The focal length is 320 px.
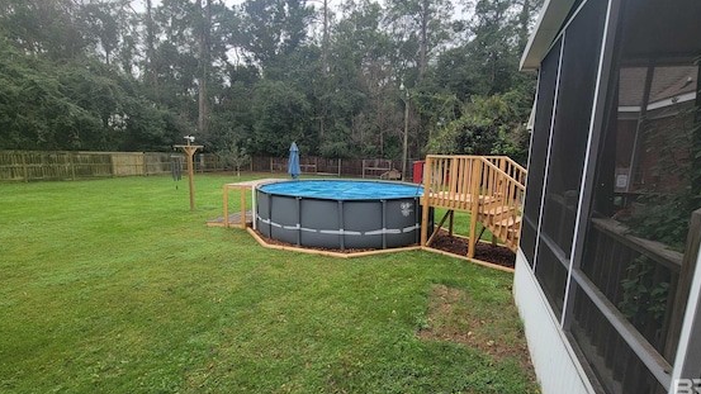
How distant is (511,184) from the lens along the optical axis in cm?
531

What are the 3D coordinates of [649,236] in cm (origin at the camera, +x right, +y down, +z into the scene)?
(128, 17, 135)

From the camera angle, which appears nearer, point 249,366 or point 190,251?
point 249,366

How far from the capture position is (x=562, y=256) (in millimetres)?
2263

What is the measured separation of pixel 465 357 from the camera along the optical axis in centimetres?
289

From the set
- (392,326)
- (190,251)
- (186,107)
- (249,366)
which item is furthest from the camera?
(186,107)

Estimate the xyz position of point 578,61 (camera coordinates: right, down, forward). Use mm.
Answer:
(1613, -954, 2275)

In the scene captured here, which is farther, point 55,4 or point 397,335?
point 55,4

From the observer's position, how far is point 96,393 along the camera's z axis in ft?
8.09

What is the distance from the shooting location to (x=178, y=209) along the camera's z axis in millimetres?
9910

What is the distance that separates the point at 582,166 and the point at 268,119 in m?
26.1

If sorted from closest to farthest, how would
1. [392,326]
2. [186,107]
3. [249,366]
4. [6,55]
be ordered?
1. [249,366]
2. [392,326]
3. [6,55]
4. [186,107]

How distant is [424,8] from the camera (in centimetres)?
2703

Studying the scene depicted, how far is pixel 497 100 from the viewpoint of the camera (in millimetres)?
15521

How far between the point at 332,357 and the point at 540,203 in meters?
2.51

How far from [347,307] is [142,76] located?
111 ft

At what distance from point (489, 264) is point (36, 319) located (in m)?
6.15

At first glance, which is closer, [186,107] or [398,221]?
[398,221]

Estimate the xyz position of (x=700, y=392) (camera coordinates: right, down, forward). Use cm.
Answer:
(108, 61, 96)

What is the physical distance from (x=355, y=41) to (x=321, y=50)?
3.14m

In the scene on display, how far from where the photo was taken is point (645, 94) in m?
1.56

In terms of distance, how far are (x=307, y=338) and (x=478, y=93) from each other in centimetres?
2504

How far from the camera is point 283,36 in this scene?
99.7ft
